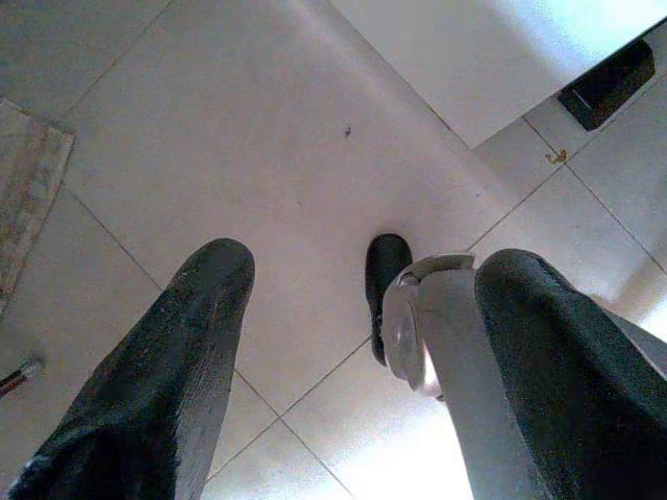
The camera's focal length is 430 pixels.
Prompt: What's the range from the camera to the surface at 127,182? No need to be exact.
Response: 647 millimeters

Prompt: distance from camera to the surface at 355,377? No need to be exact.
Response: 633 millimeters

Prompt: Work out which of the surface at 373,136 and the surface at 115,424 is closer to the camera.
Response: the surface at 115,424

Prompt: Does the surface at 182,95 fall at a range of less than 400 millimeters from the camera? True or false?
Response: false

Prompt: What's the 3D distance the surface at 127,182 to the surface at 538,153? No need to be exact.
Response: 612 millimeters

